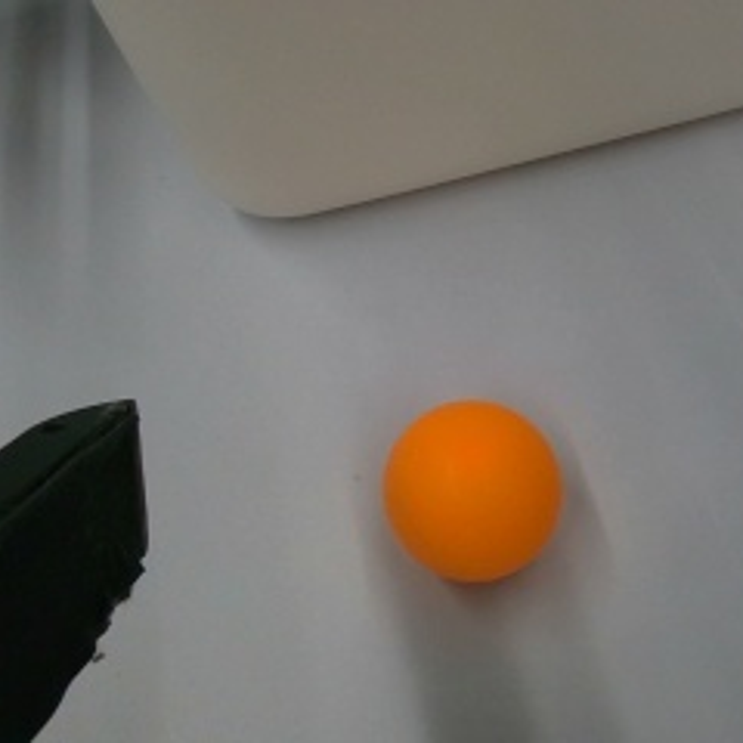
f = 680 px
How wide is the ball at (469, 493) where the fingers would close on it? about 39 millimetres
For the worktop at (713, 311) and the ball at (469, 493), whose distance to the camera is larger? the worktop
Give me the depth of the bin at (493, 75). about 177 millimetres
